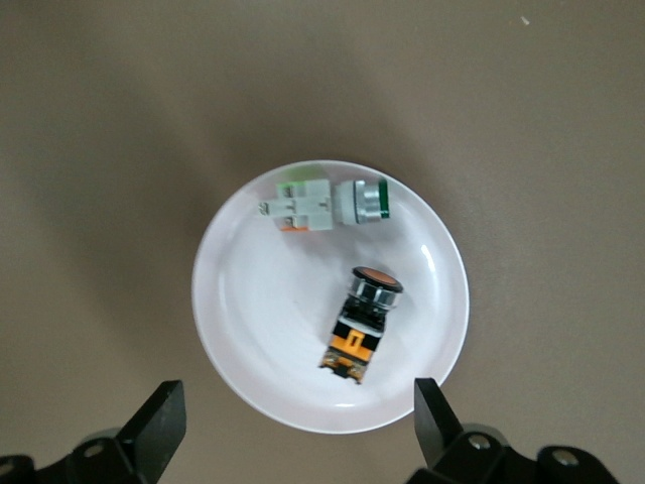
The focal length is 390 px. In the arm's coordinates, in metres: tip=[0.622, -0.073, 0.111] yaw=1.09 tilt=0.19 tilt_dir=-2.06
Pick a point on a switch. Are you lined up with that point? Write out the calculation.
Switch: at (362, 325)
Where the gripper would land: (330, 325)
Error right in the picture ≈ 0.020 m
Error up in the picture ≈ 0.001 m
Picture right, in the arm's axes = (cos(yaw), sin(yaw)) = (cos(1.09), sin(1.09)) = (0.462, 0.887)
Picture up, in the arm's axes = (-sin(yaw), cos(yaw)) = (-0.887, 0.462)
Move = error right × picture right + error up × picture up = 0.020 × (0.462, 0.887) + 0.001 × (-0.887, 0.462) = (0.008, 0.018) m
New position = tip + move = (0.622, -0.073) + (0.008, 0.018) = (0.630, -0.055) m
Length of the move = √(0.008² + 0.018²) = 0.01970 m
Lined up (within 0.02 m)? 0.01970 < 0.02, so yes
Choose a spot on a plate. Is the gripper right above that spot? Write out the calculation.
Plate: at (233, 301)
Where the gripper would land: (330, 325)
Error right in the picture ≈ -0.077 m
Error up in the picture ≈ 0.004 m
Picture right, in the arm's axes = (cos(yaw), sin(yaw)) = (cos(1.09), sin(1.09)) = (0.462, 0.887)
Picture up, in the arm's axes = (-sin(yaw), cos(yaw)) = (-0.887, 0.462)
Move = error right × picture right + error up × picture up = -0.077 × (0.462, 0.887) + 0.004 × (-0.887, 0.462) = (-0.039, -0.066) m
New position = tip + move = (0.622, -0.073) + (-0.039, -0.066) = (0.583, -0.139) m
Length of the move = √((-0.039)² + (-0.066)²) = 0.077 m
Lined up (within 0.02 m)? 0.077 ≥ 0.02, so no
